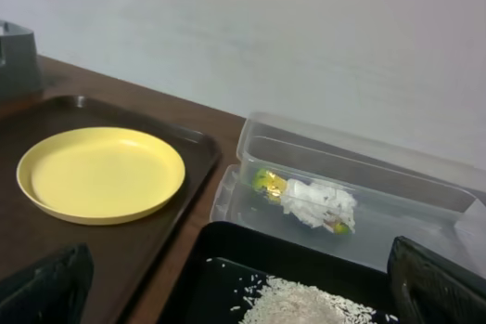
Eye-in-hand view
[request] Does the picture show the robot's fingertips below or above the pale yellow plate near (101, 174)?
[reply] below
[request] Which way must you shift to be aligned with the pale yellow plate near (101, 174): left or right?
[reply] left
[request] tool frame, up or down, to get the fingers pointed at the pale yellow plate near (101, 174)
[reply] down
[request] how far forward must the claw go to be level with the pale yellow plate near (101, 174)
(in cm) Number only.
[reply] 25.6
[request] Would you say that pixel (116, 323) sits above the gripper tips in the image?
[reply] no
